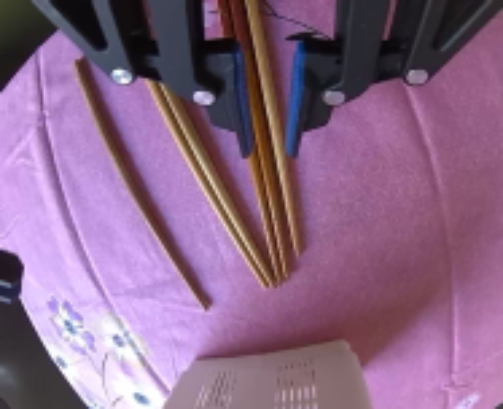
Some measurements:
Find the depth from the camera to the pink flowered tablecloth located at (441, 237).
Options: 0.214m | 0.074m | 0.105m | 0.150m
0.150m
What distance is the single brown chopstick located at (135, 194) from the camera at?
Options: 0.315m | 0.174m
0.174m
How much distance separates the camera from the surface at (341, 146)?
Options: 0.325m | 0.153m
0.153m
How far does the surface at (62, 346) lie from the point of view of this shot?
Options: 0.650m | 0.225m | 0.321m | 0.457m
0.225m
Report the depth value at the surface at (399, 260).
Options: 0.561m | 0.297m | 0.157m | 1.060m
0.157m
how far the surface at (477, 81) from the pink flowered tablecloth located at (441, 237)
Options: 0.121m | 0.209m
0.121m
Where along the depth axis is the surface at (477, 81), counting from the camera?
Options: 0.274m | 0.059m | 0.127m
0.127m
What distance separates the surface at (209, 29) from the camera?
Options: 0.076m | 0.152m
0.152m
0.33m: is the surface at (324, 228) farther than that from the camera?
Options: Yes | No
No
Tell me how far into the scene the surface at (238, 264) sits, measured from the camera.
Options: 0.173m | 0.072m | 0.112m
0.173m
